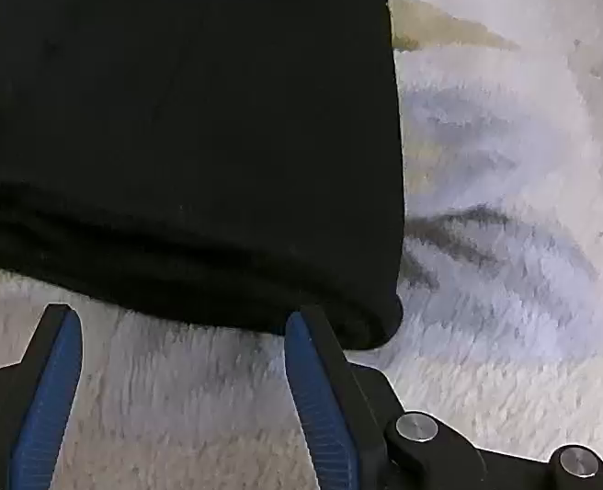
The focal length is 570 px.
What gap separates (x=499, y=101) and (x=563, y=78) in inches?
1.74

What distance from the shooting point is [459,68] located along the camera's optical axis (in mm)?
227

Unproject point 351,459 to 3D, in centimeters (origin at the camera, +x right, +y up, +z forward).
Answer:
(0.8, -3.1, 7.9)

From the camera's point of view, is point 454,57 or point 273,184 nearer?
point 273,184

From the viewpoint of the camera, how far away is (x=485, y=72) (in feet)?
0.743

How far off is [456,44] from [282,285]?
0.152 m

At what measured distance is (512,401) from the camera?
14.7 centimetres

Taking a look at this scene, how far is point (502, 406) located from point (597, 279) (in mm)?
60

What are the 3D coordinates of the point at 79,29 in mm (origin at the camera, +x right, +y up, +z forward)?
(-91, 90, 212)

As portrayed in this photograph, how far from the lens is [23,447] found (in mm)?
72

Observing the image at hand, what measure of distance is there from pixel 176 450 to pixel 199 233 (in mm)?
58

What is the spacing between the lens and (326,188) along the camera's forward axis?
159mm

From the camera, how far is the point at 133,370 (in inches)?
5.97

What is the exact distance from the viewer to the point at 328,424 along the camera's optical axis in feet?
0.300

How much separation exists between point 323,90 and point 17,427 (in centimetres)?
14.5

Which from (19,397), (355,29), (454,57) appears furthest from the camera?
(454,57)

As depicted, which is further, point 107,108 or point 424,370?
point 107,108

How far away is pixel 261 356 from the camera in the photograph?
157 millimetres

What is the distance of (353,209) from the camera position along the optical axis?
0.510 ft

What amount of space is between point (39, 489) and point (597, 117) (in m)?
0.239

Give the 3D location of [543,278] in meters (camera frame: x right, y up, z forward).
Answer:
(0.079, -0.012, 0.171)

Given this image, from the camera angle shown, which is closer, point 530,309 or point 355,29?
point 530,309

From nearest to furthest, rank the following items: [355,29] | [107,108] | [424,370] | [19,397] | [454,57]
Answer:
[19,397] < [424,370] < [107,108] < [355,29] < [454,57]
